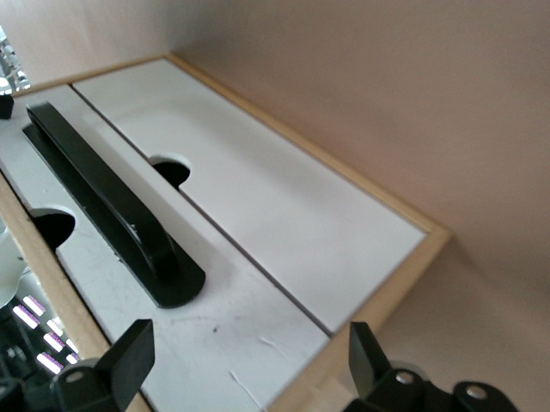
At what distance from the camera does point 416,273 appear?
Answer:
198 millimetres
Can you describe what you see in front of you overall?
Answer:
A white panelled surface with a light wooden edge fills much of the view, with a long black handle and two dark rounded cutouts on it. The background is a plain pinkish-beige surface, and a shiny area with bright reflections shows at the lower left. Two black gripper fingers are visible along the bottom edge.
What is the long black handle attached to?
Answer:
A white panel
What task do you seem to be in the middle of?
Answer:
Possibly reaching for a handle
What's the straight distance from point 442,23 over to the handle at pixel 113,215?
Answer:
211 millimetres
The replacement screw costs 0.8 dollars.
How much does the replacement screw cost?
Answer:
0.8 dollars
